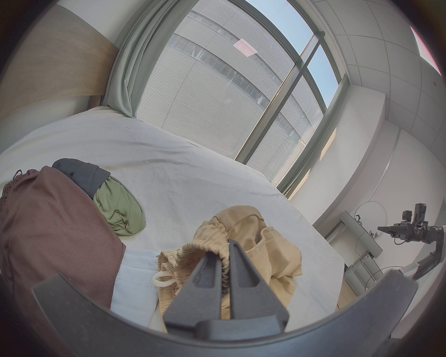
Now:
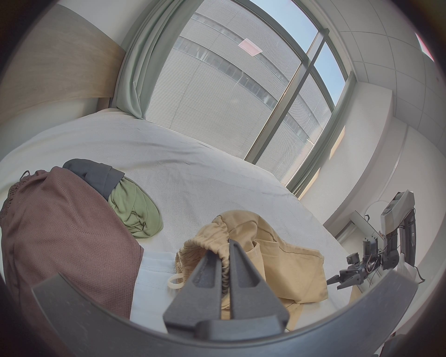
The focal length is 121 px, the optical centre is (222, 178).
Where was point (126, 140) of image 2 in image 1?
[114, 139]
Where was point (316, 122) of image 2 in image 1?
[309, 123]
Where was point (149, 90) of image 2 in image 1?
[140, 88]
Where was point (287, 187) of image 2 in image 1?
[277, 187]
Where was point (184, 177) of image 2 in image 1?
[170, 177]
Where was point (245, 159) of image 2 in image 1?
[236, 159]
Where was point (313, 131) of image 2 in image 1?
[305, 132]
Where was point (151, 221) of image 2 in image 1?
[133, 220]
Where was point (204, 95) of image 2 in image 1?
[196, 95]
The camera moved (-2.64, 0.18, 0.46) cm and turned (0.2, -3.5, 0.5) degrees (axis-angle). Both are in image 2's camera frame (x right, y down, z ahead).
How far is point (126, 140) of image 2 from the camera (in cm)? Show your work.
Match in image 1: (114, 139)
Lens distortion: too large to triangulate
Estimated depth ≈ 42.7 cm
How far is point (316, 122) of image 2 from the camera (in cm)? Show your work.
Match in image 1: (309, 123)
Lens distortion: too large to triangulate
Estimated depth ≈ 154.5 cm
